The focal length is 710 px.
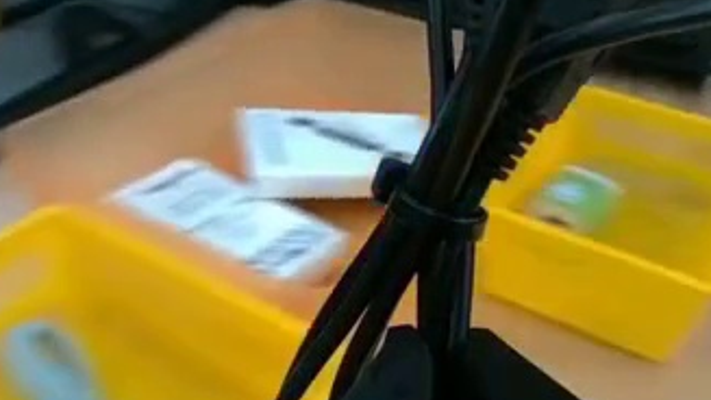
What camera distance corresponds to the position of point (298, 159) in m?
0.380

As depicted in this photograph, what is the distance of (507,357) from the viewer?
91mm

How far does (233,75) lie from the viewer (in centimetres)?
44.4

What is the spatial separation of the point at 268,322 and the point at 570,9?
0.165 metres

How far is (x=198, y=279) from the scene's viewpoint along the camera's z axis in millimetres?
247

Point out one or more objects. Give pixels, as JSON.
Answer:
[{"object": "black cable", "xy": [492, 125]}]

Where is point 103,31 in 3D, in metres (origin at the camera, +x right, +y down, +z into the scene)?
(-0.190, -0.126, 0.538)

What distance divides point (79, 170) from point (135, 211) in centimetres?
3.3

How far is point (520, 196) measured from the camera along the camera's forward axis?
14.32 inches

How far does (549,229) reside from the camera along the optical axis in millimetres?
288

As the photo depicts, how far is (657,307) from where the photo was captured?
280 millimetres

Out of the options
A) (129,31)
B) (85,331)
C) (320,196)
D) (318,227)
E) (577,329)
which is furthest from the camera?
(129,31)

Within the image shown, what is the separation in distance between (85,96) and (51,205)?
0.086 meters

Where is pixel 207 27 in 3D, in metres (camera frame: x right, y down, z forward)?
(-0.125, -0.145, 0.603)

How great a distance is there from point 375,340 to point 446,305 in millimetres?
12

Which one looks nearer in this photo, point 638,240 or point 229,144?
point 638,240

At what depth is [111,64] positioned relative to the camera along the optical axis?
50.4 cm

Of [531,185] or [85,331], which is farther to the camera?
[531,185]
